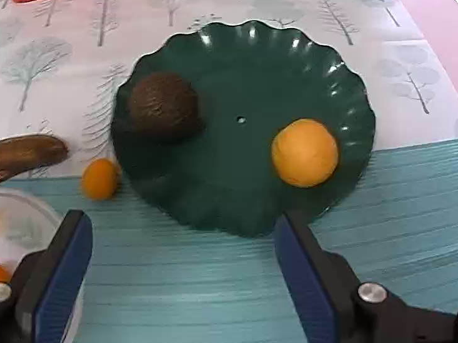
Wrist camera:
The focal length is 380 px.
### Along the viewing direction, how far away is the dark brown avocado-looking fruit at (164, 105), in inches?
12.3

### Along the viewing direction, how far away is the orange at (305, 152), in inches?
10.8

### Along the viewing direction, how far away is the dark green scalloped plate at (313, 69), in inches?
14.5

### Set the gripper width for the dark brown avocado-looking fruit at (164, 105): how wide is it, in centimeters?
6.0

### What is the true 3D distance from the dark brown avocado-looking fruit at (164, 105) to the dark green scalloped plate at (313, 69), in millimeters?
162

